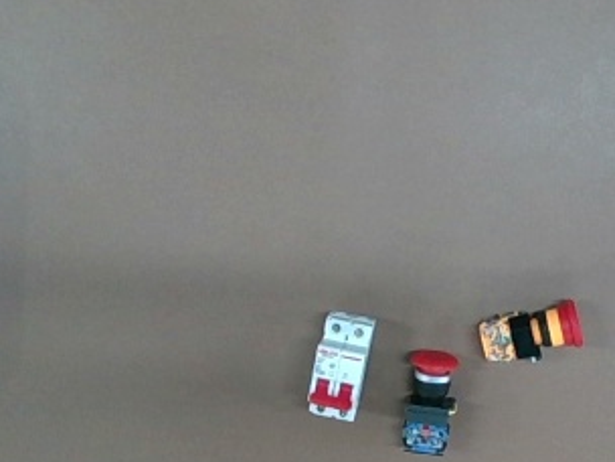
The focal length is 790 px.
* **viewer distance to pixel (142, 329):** 67.0 centimetres
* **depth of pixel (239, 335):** 65.3 centimetres
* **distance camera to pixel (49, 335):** 68.7 centimetres
